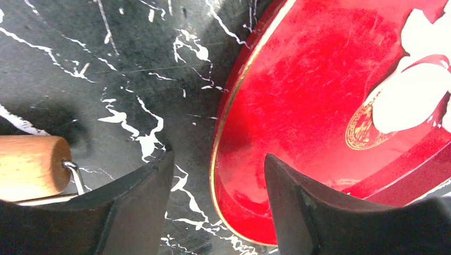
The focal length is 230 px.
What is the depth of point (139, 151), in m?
0.14
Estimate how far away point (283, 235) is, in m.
0.10
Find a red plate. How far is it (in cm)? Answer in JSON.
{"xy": [308, 79], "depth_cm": 13.8}
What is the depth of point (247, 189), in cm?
19.1
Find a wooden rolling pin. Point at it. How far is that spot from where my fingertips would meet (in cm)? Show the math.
Where the fingertips would meet: at (217, 157), depth ≈ 14.9 cm
Wooden rolling pin: at (32, 164), depth ≈ 9.6 cm
Forward = object depth - fingertip depth = 9.6 - 14.9 = -5.3 cm
Right of the fingertips ≈ -7.7 cm
Down from the fingertips ≈ -0.3 cm
Distance = √(forward² + right² + down²) = √((-5.3)² + (-7.7)² + (-0.3)²) = 9.4 cm
